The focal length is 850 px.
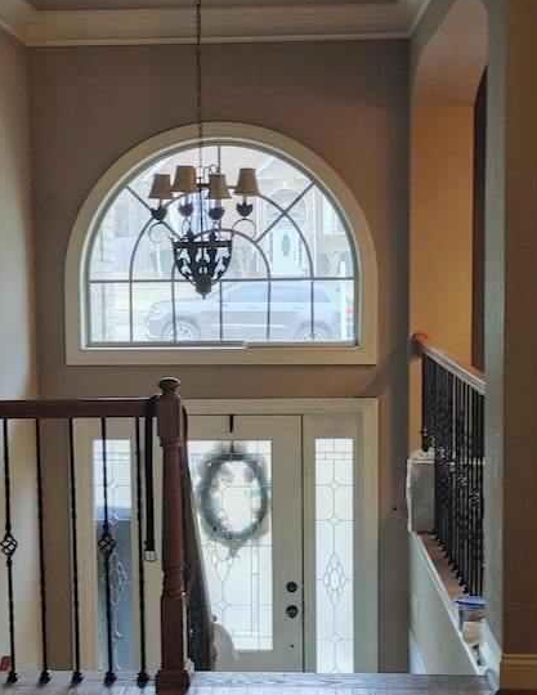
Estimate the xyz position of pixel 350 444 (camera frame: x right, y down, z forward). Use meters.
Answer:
(0.52, 0.61, 5.46)

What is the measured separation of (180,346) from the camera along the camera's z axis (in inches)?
215

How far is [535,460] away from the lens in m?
2.86

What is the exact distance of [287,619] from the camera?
558 cm

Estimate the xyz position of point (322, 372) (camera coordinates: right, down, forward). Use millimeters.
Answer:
(338, 156, 5390)

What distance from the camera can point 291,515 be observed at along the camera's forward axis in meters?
5.53

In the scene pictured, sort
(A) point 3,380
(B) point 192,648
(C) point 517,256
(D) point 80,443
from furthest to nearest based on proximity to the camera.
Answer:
1. (D) point 80,443
2. (A) point 3,380
3. (B) point 192,648
4. (C) point 517,256

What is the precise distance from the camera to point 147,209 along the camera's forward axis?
213 inches

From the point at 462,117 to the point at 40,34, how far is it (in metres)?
2.60

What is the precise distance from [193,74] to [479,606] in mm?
3474

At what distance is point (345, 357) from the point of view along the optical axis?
210 inches

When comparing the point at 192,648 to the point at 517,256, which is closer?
the point at 517,256

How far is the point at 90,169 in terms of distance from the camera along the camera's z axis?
5.27 metres

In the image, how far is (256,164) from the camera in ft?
17.6

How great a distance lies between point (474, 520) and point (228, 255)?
1.62 metres

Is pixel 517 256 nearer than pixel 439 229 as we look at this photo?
Yes

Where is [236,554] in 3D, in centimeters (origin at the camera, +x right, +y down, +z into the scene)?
(-21, 134, 558)

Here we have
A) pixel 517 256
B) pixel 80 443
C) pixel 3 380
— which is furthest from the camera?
pixel 80 443

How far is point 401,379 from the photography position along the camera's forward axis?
5340 millimetres

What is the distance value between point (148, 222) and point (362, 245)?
1.37 meters

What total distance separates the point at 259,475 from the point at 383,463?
0.79 m

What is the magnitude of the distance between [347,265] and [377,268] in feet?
0.71
